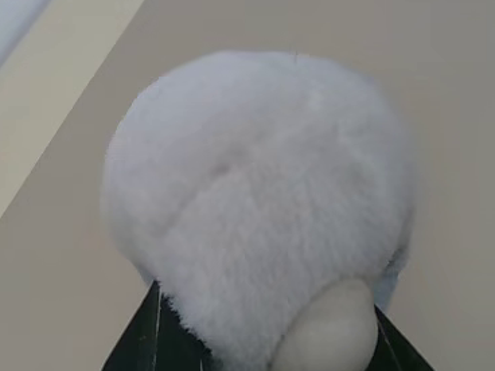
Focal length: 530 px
the fluffy white ball-shaped plush width (real)	4 centimeters.
depth at the fluffy white ball-shaped plush	7 centimeters.
